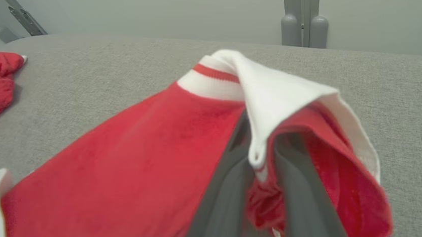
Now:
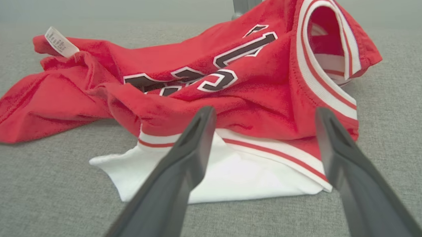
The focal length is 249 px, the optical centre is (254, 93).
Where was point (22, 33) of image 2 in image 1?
[61, 59]
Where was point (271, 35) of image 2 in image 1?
moved
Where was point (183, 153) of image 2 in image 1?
on the gripper
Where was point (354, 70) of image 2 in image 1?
moved
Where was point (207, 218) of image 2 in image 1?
out of view
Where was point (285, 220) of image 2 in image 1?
out of view
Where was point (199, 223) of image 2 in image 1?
out of view
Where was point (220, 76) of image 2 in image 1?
moved
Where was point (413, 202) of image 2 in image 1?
out of view
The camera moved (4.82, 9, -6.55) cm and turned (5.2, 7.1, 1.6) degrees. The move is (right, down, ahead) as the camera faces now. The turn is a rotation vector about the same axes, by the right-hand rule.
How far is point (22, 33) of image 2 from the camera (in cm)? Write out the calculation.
Same point in image 1: (61, 59)
Lens distortion: too large to triangulate
Estimated depth: about 40.1 cm
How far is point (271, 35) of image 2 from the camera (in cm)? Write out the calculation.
Same point in image 1: it moved, so can't triangulate
Estimated depth: about 21.3 cm
